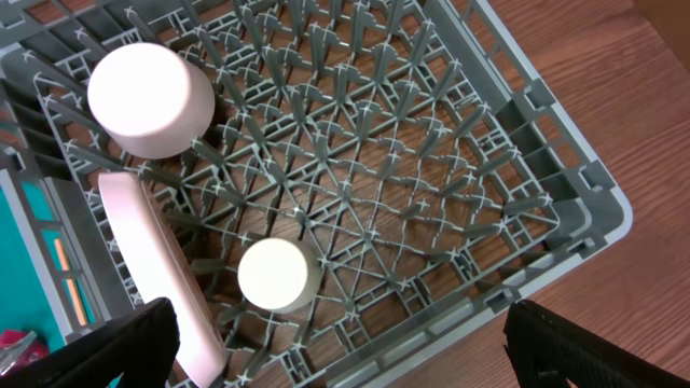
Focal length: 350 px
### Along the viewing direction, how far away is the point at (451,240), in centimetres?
~39.8 cm

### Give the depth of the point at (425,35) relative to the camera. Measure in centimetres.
~36.8 cm

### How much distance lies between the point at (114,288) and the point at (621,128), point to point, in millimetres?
~621 mm

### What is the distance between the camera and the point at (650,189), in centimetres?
~42.2 cm

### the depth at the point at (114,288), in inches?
~14.2 in

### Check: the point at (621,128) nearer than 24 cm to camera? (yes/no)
no

